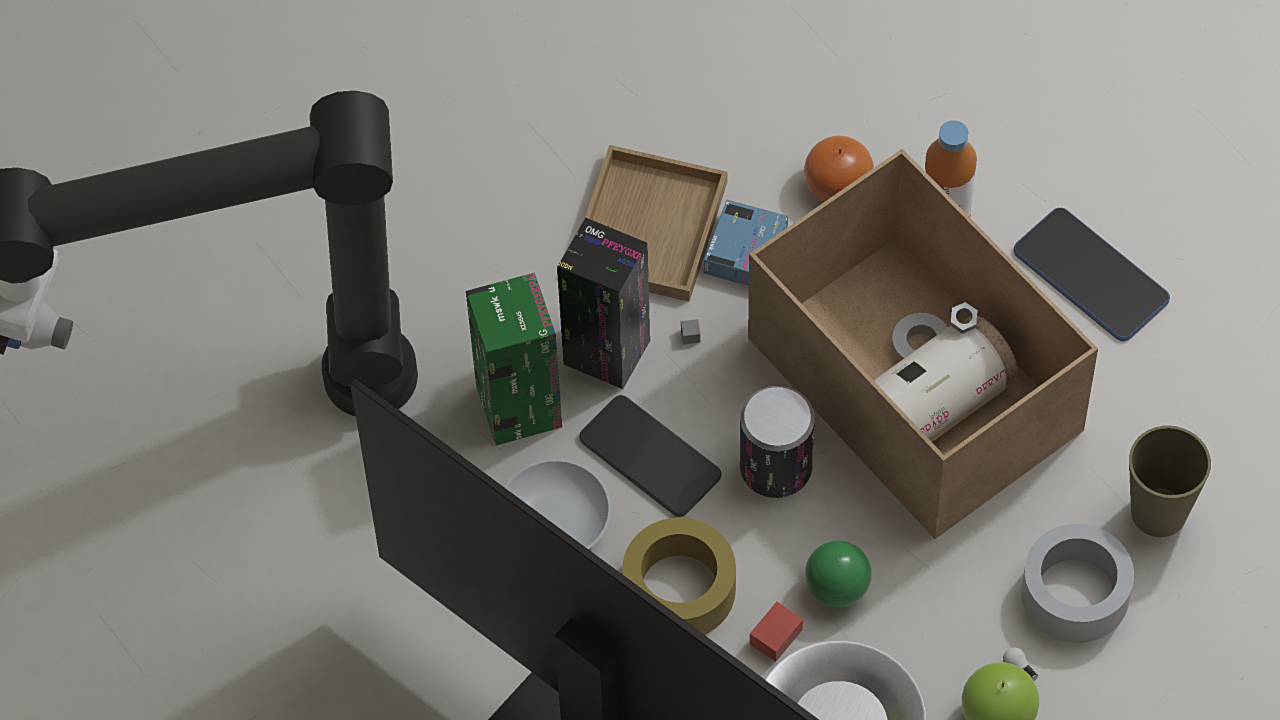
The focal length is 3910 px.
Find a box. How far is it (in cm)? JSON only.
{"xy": [515, 358], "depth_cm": 386.5}
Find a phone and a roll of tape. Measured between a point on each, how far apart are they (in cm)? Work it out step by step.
Phone: pixel (1091, 274), depth ≈ 408.6 cm
Roll of tape: pixel (694, 546), depth ≈ 391.7 cm
Difference across the image ≈ 50.0 cm
Depth difference = 408.6 - 391.7 = 16.9 cm
Distance = √(difference across the image² + depth difference²) = √(50.0² + 16.9²) = 52.8 cm
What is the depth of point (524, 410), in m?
3.961
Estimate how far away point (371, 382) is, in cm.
397.3
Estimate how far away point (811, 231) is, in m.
3.965
